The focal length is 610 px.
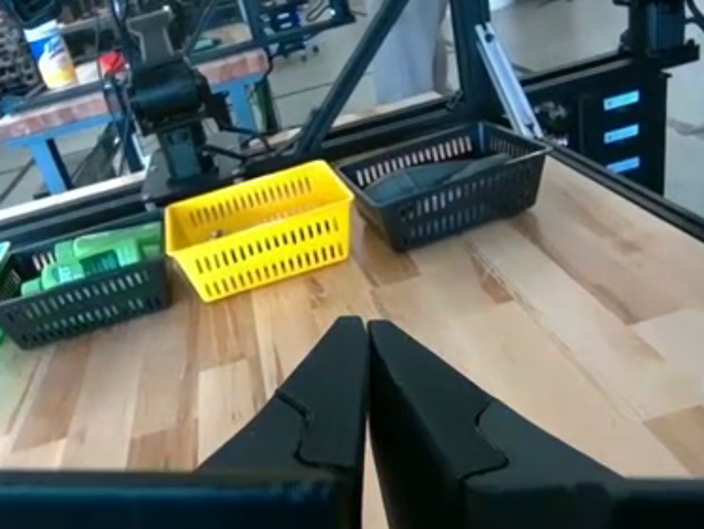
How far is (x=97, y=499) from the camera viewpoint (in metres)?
0.034

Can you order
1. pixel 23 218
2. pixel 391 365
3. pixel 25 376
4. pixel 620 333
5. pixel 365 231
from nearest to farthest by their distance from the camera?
1. pixel 391 365
2. pixel 620 333
3. pixel 25 376
4. pixel 365 231
5. pixel 23 218

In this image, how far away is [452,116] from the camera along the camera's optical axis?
2.457ft

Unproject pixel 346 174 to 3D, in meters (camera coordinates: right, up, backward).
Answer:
(-0.006, 0.083, -0.566)

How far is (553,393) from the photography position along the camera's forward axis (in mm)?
342

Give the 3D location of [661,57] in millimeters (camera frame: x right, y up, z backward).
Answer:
(380, 255, -771)

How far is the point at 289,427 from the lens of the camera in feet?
0.220

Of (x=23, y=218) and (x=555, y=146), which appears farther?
(x=23, y=218)

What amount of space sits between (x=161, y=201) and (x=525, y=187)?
0.399m

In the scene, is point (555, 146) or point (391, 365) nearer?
point (391, 365)

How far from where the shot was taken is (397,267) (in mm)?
494

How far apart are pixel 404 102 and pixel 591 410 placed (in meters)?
0.591

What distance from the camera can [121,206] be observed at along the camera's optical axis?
0.716 m

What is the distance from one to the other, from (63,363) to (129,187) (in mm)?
361

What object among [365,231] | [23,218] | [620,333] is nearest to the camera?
[620,333]

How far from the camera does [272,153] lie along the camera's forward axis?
749mm

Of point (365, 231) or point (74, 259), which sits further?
point (365, 231)

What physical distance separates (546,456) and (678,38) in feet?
2.814

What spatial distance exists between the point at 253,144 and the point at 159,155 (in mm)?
132

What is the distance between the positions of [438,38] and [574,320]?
1.688 feet

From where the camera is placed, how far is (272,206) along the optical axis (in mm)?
576

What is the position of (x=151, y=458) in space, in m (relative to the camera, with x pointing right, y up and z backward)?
(-0.118, -0.114, -0.355)

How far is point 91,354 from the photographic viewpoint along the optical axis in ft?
1.528
